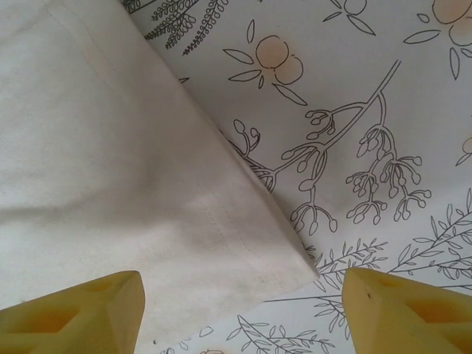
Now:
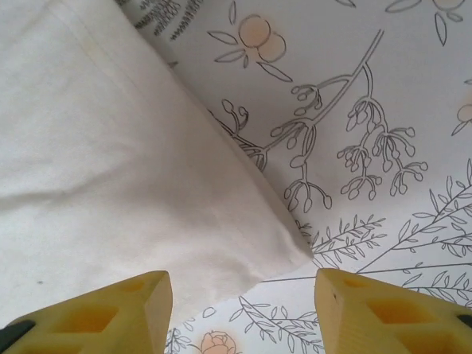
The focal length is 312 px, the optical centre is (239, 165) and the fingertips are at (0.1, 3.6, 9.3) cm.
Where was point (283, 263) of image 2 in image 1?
[288, 281]
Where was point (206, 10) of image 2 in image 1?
[223, 27]
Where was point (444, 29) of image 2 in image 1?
[457, 63]
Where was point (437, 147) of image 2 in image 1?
[441, 176]
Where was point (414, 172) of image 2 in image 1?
[418, 199]
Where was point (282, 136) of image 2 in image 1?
[292, 159]
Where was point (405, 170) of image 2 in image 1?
[410, 197]
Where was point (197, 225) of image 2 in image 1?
[203, 244]
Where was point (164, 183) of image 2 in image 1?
[168, 201]
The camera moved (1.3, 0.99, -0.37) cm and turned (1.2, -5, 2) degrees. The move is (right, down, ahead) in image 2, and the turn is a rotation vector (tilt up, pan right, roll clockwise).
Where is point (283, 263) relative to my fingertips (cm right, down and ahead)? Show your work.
In image 1: (288, 281)
Lens distortion: small
Corrected for the turn = (288, 281) rotated by (-1.2, 5, -2) degrees = (321, 288)
Disparity in x = 321 − 283 = 38 px
Pixels from centre = 321 − 239 = 82 px
Depth = (focal length × move right − pixels from centre × move ahead) ÷ disparity = (312 × 1.3 − 82 × (-0.37)) ÷ 38 = (405.6 − (-30.34)) ÷ 38 = 435.94 ÷ 38 = 11.5 cm
Right of the camera = (x − centre x) × depth ÷ focal length = (283 − 239) × 11.5 ÷ 312 = 1.6 cm
Down from the camera = (y − centre y) × depth ÷ focal length = (263 − 165) × 11.5 ÷ 312 = 3.6 cm
From the fingertips = (right, down, depth) − fingertips = (1.6, 3.6, 11.5) − (0.1, 3.6, 9.3) = (1.5, 0.0, 2.2) cm
Would closing now pinch that exact spot? no
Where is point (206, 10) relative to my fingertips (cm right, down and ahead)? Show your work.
In image 1: (223, 27)
Lens distortion: small
Corrected for the turn = (223, 27) rotated by (-1.2, 5, -2) degrees = (246, 35)
Disparity in x = 246 − 206 = 40 px
Pixels from centre = 246 − 239 = 7 px
Depth = (focal length × move right − pixels from centre × move ahead) ÷ disparity = (312 × 1.3 − 7 × (-0.37)) ÷ 40 = (405.6 − (-2.59)) ÷ 40 = 408.19 ÷ 40 = 10.2 cm
Right of the camera = (x − centre x) × depth ÷ focal length = (206 − 239) × 10.2 ÷ 312 = -1.1 cm
Down from the camera = (y − centre y) × depth ÷ focal length = (10 − 165) × 10.2 ÷ 312 = -5.1 cm
From the fingertips = (right, down, depth) − fingertips = (-1.1, -5.1, 10.2) − (0.1, 3.6, 9.3) = (-1.2, -8.7, 0.9) cm
Would closing now pinch that exact spot? no
